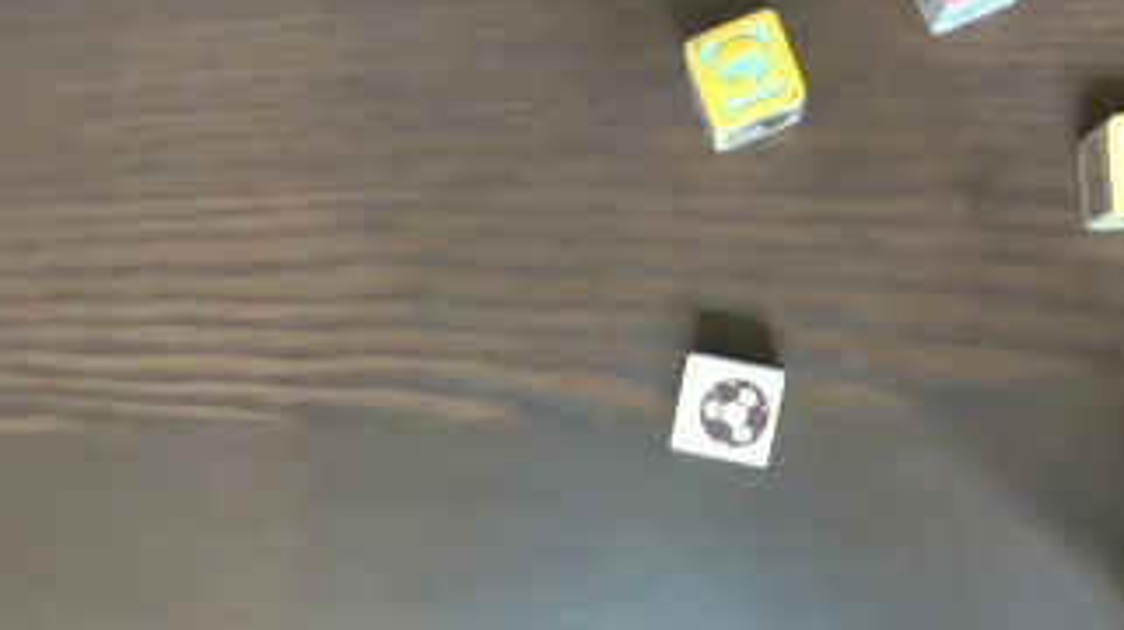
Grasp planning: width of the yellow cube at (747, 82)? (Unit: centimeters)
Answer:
3.1
